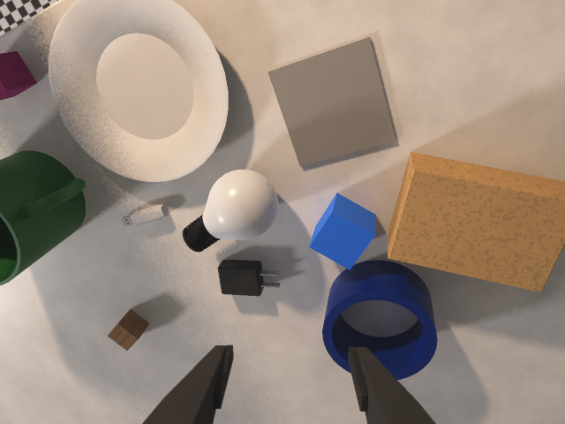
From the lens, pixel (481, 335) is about 409 millimetres away.
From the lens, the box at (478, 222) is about 322 millimetres away.
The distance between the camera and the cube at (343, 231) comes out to 351 millimetres.
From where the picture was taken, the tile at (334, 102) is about 345 millimetres away.
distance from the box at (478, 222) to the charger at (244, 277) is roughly 203 millimetres
